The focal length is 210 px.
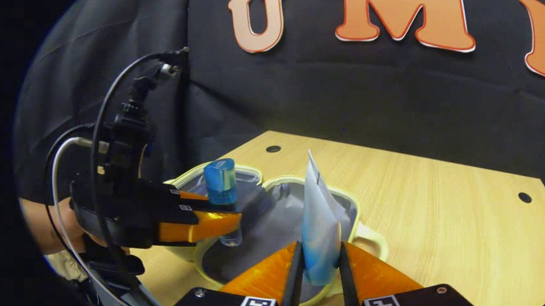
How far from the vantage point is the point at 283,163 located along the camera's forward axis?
64.7 centimetres

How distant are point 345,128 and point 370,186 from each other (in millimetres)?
249

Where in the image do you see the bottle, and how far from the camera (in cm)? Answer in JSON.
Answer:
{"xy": [221, 190], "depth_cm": 23.3}

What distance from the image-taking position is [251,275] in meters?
0.098

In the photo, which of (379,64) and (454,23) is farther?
(379,64)

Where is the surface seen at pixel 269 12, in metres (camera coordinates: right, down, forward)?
(-0.042, -0.520, 0.543)

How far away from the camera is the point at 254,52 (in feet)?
2.208

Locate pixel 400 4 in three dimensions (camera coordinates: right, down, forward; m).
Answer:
(0.271, -0.413, 0.304)

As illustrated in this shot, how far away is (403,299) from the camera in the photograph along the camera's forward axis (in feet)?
0.167

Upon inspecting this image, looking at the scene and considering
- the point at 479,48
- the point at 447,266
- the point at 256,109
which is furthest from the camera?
the point at 256,109

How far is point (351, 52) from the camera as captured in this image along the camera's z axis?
0.474 meters

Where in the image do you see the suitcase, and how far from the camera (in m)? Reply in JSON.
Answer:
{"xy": [278, 217], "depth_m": 0.417}

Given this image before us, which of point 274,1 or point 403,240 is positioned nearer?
point 403,240

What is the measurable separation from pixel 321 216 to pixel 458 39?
534mm

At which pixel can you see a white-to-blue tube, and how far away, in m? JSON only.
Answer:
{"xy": [318, 218], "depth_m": 0.112}

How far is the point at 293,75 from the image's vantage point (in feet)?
2.085

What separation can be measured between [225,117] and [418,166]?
83.2cm

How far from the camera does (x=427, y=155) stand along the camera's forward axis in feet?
1.649

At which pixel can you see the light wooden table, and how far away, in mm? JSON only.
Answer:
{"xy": [451, 218], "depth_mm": 302}

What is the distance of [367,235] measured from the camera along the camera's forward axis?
0.295 m

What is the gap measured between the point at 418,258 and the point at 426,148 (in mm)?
391
